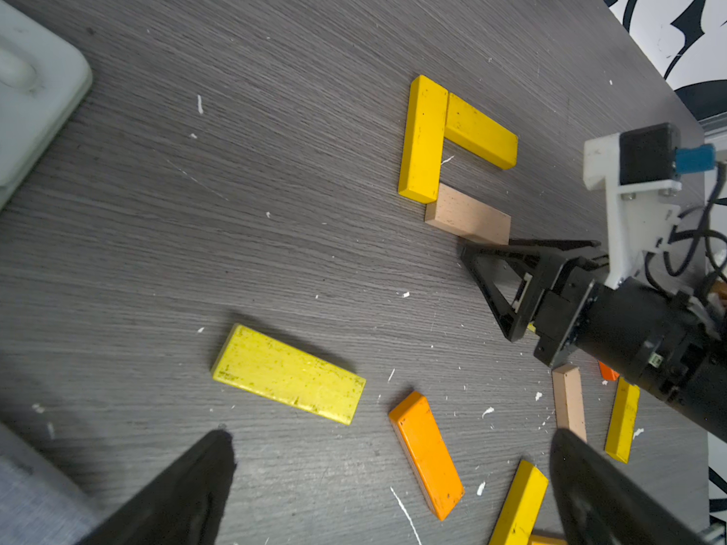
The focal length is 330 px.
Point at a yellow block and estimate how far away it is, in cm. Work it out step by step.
Pixel: (261, 366)
Endpoints: (221, 349), (356, 407)
Apparent span = √((356 - 221)² + (407 - 349)²) = 147 px
Physical span ≈ 8.8 cm
Depth = focal length × physical span / apparent span = 330 × 8.8 / 147 = 19.8 cm
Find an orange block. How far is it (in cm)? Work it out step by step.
Pixel: (411, 417)
Endpoints: (404, 400), (451, 511)
Apparent span = √((451 - 404)² + (511 - 400)²) = 121 px
Physical span ≈ 8.9 cm
Depth = focal length × physical span / apparent span = 330 × 8.9 / 121 = 24.3 cm
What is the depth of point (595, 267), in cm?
20.5
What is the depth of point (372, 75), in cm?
24.9
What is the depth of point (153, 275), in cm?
16.9
